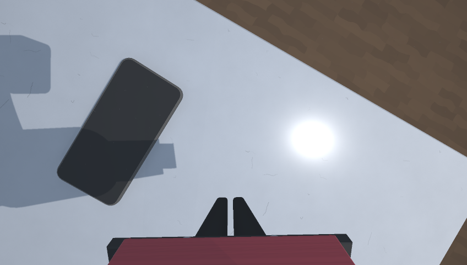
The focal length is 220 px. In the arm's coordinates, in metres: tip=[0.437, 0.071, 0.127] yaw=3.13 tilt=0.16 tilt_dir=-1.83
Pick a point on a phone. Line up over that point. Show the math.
Phone: at (120, 132)
Where the gripper would land: (225, 161)
Error right in the image ~ -0.117 m
Error up in the image ~ 0.038 m
Image right, in the arm's axes = (cos(yaw), sin(yaw)) = (cos(3.13), sin(3.13)) = (-1.000, 0.012)
Image up, in the arm's axes = (-sin(yaw), cos(yaw)) = (-0.012, -1.000)
Move = error right * image right + error up * image up = -0.117 * (-1.000, 0.012) + 0.038 * (-0.012, -1.000) = (0.117, -0.039) m
Target = tip + move = (0.437, 0.071) + (0.117, -0.039) = (0.554, 0.032) m
Length of the move = sqrt(0.117**2 + (-0.039)**2) = 0.123 m
Lined up to begin with (within 0.02 m)? 0.123 >= 0.02, so no
